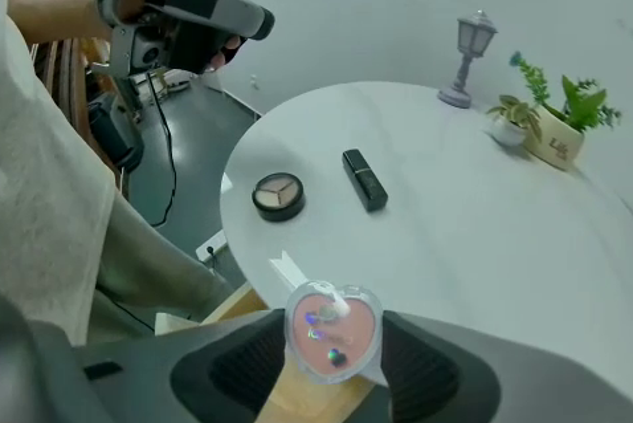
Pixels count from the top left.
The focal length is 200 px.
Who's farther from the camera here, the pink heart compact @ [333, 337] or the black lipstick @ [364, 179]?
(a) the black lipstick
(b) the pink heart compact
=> a
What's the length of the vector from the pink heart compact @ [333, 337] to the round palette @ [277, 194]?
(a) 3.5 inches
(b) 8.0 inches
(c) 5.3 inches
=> c
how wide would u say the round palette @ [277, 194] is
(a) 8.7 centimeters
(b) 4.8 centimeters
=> b
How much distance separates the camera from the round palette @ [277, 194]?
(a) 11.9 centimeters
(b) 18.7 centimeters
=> b
